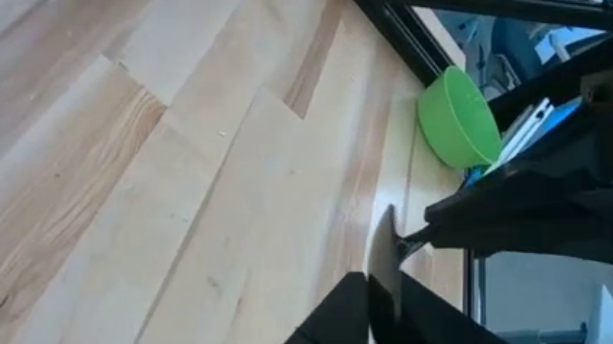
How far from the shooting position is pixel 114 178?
9.49 inches

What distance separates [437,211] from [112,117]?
0.181 metres

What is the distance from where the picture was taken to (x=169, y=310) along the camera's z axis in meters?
0.231

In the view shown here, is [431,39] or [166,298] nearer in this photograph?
[166,298]

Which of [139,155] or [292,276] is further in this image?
[292,276]

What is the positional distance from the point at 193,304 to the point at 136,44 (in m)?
0.155

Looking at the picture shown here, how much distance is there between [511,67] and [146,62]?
2571 mm

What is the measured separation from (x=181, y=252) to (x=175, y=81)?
0.355ft

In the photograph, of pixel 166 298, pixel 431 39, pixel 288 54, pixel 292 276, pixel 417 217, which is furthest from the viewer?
pixel 431 39

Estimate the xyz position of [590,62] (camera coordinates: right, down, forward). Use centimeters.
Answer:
(31.6, -12.1, 50.9)

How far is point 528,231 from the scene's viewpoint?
145mm

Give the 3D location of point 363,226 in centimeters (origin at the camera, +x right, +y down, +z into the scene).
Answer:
(4.6, 4.4, 37.2)

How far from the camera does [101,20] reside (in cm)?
27.7

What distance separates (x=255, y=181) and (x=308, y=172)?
0.181ft

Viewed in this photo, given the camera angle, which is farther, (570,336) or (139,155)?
(570,336)

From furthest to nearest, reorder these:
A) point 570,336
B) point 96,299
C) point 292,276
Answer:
point 570,336
point 292,276
point 96,299

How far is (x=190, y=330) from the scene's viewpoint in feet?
0.768

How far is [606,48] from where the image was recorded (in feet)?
1.630

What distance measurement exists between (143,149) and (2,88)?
0.067 meters

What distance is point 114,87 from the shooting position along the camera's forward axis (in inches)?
10.40

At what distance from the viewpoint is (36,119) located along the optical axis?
0.227 meters

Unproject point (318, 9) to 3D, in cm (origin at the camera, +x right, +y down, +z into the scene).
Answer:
(1.3, -15.4, 46.0)

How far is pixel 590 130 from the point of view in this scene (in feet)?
0.446
